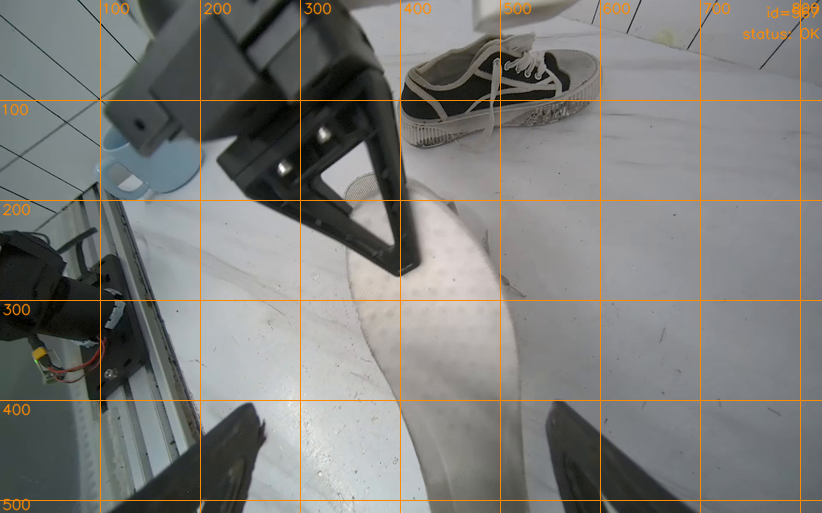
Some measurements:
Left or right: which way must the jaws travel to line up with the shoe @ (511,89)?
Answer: Right.
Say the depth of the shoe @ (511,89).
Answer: Approximately 32.3 centimeters.
